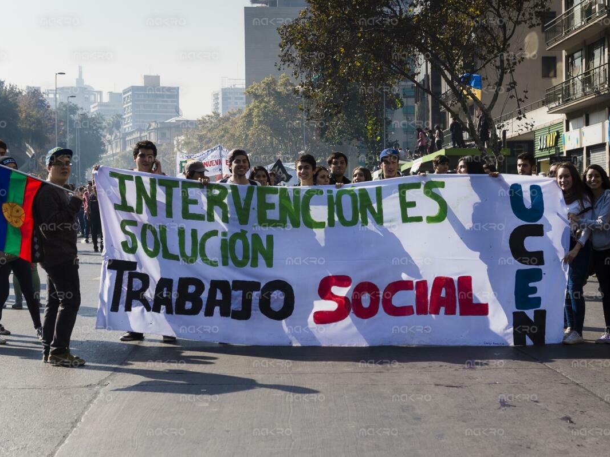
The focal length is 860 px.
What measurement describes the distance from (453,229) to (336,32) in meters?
17.3

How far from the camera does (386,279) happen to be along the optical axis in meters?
7.86

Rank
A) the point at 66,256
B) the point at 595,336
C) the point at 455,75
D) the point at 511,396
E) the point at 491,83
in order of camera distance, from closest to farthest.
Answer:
the point at 511,396, the point at 66,256, the point at 595,336, the point at 455,75, the point at 491,83

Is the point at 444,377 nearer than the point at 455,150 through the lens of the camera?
Yes

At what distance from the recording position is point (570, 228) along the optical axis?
26.2 ft

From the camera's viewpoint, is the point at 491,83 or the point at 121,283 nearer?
the point at 121,283

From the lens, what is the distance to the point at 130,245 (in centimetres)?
800

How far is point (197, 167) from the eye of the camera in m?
8.63

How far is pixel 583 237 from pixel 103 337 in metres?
4.73

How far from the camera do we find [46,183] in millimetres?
7065

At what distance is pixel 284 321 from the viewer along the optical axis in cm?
779

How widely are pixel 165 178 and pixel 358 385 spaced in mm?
3106

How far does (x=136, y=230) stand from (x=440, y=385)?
3384mm

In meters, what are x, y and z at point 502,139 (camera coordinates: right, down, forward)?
(9.23, -4.16, 40.05)

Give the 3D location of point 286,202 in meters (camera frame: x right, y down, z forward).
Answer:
(-0.18, -0.25, 8.21)

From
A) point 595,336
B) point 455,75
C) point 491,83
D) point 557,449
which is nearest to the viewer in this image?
point 557,449

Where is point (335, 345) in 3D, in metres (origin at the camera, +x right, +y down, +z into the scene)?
(0.28, 1.05, 7.71)

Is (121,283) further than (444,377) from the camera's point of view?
Yes

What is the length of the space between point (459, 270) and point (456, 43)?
18856 mm

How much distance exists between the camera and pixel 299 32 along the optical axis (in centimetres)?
2467

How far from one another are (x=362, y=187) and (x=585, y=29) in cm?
2415

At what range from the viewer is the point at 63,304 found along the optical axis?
700 cm

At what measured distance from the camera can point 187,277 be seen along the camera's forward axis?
313 inches
